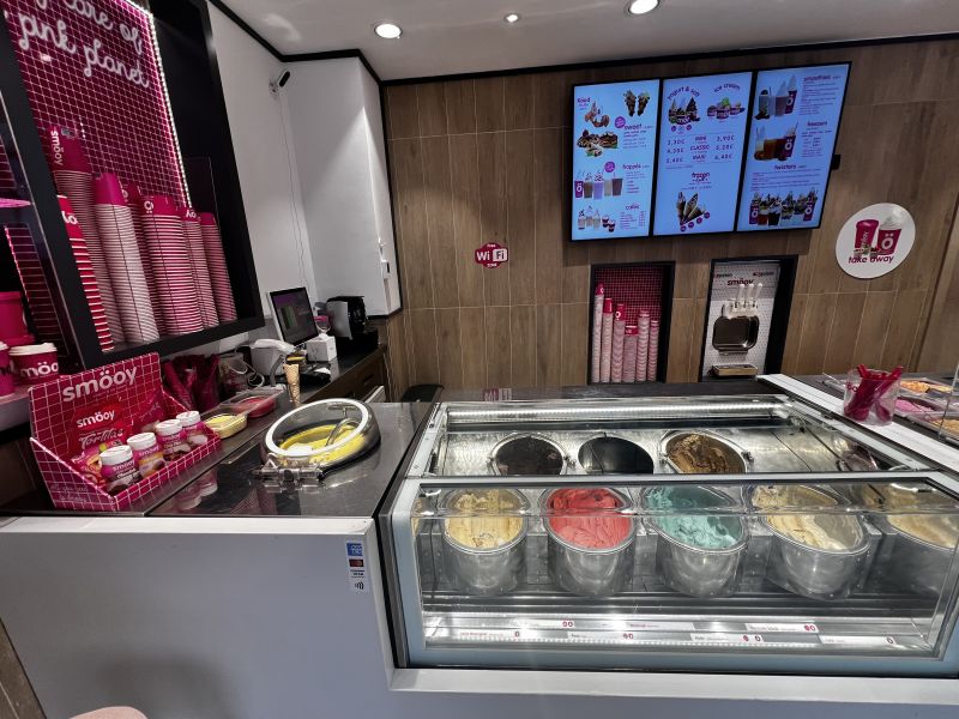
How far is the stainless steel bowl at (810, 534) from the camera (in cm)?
91.1
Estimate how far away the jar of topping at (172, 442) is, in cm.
102.6
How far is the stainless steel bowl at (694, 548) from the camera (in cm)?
92.0
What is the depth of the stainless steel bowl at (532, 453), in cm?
117.3
